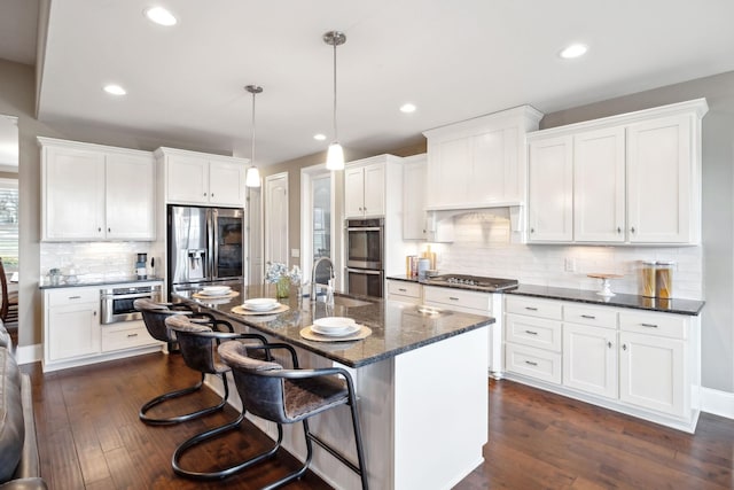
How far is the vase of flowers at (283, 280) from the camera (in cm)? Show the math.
Edges: (264, 278), (301, 278)
Real size ~ 28.3 cm
Size in the image = 301 - 264 = 37 px
Focal length ~ 390 px
Depth = focal length * real size / size in the image = 390 * 28.3 / 37 = 298.3 cm
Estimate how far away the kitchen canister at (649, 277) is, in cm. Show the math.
Edges: (648, 261), (648, 297)
Real size ~ 29.4 cm
Size in the image = 297 - 261 = 36 px
Depth = focal length * real size / size in the image = 390 * 29.4 / 36 = 318.5 cm
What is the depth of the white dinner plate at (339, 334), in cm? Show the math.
Edges: (311, 332), (361, 329)
Real size ~ 24.6 cm
Size in the image = sqrt((361 - 311)**2 + (332 - 329)**2) = 50 px
Depth = focal length * real size / size in the image = 390 * 24.6 / 50 = 191.9 cm
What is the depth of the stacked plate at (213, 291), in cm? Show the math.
Edges: (198, 292), (232, 290)
Real size ~ 27.8 cm
Size in the image = sqrt((232 - 198)**2 + (292 - 290)**2) = 34 px
Depth = focal length * real size / size in the image = 390 * 27.8 / 34 = 318.9 cm
